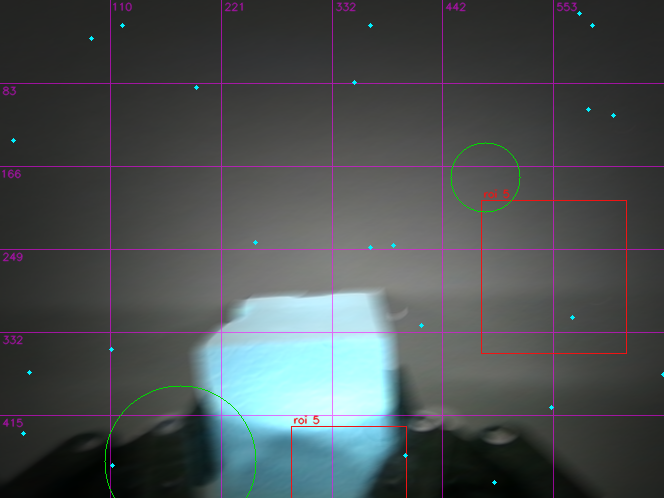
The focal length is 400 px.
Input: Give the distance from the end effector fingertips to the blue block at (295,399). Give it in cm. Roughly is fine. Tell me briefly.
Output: My estimate: 4 centimetres.
